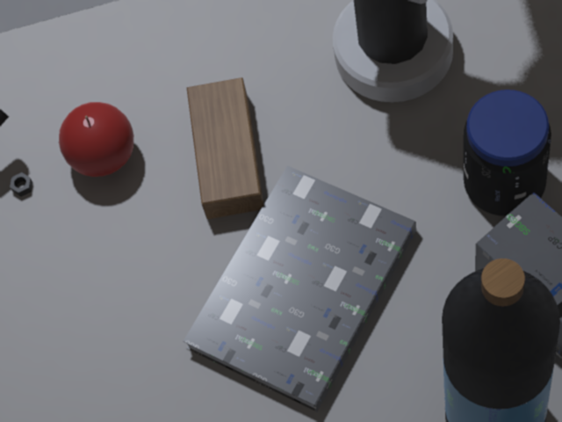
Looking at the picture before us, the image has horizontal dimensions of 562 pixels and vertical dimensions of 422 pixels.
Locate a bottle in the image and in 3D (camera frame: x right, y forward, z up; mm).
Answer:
(499,345), at (158, 1083, -98)

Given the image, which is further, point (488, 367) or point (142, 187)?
point (142, 187)

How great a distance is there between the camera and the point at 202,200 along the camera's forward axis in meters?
1.415

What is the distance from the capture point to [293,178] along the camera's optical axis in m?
1.432

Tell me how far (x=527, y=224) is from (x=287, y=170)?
24.7 cm

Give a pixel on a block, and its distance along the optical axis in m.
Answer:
(224, 149), 1.437 m

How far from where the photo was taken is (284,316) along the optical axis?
1370 millimetres

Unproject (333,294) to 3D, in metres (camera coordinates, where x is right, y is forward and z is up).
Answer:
(0.048, 1.375, -0.077)

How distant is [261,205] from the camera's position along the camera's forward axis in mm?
1433

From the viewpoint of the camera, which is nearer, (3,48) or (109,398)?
(109,398)

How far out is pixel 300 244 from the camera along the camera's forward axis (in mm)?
1401

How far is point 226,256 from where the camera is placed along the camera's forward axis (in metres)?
1.425

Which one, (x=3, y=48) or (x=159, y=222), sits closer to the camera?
(x=159, y=222)

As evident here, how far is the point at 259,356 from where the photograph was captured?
53.38 inches

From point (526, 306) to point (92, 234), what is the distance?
52.5 cm

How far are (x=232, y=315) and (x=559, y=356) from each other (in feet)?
0.984

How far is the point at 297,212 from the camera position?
1.416 meters

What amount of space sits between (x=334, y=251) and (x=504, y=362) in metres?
0.331

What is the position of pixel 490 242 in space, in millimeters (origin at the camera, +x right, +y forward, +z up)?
(185, 1317, -28)
